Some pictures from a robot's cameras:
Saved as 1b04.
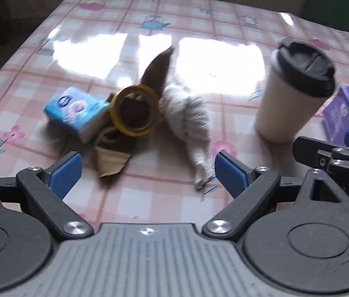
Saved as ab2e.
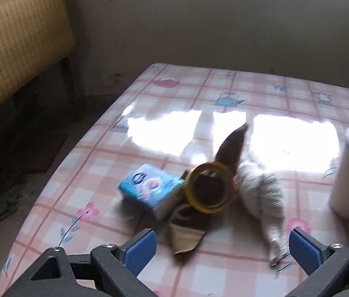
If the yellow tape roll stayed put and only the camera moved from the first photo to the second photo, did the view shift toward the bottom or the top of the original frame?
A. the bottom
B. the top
B.
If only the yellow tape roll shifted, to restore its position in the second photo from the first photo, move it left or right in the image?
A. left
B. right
B.
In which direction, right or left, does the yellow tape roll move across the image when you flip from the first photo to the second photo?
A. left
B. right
B.
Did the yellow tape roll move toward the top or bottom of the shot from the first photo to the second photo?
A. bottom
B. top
A.
